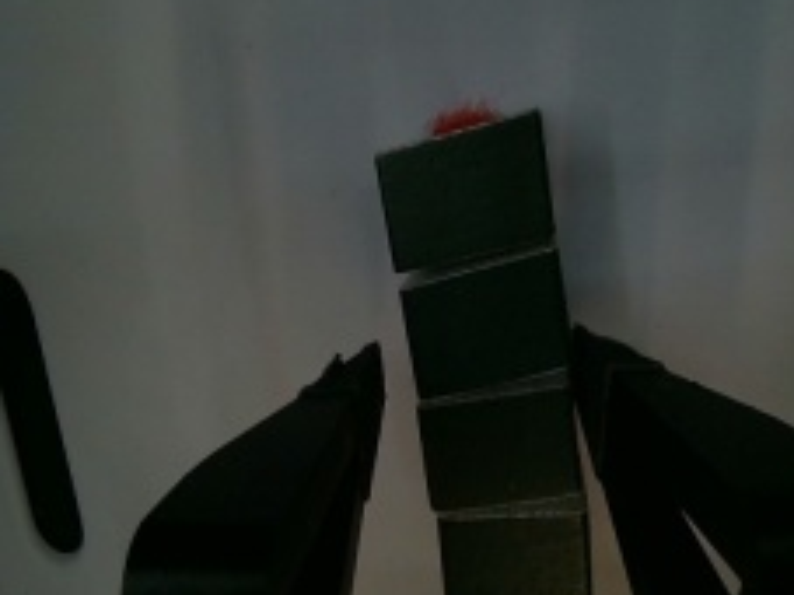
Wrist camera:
Compute the real length of the sushi roll at (477, 239).

about 0.036m

Depth of the sushi roll at (477, 239) from the viewer?

about 0.119m

